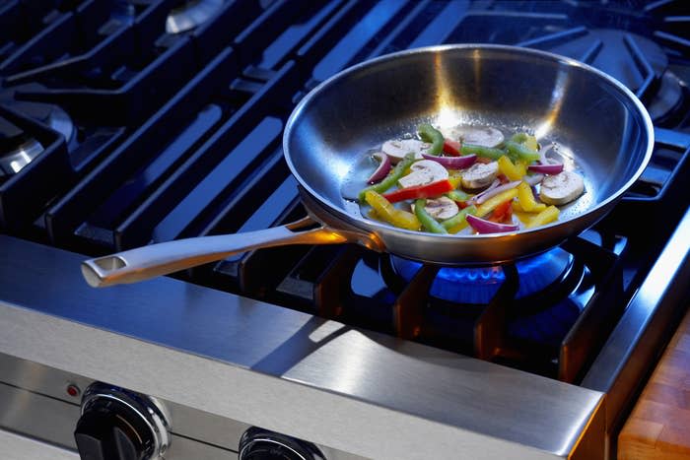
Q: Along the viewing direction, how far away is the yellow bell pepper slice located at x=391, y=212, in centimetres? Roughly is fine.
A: 117 centimetres.
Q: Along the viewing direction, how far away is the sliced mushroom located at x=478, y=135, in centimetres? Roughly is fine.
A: 127 centimetres.
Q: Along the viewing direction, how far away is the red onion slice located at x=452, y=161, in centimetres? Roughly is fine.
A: 123 centimetres.
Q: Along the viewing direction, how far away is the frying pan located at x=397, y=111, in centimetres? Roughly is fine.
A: 132 centimetres.
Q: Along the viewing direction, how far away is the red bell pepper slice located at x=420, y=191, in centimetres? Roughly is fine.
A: 119 centimetres.
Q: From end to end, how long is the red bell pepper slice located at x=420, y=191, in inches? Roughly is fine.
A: 2 inches.
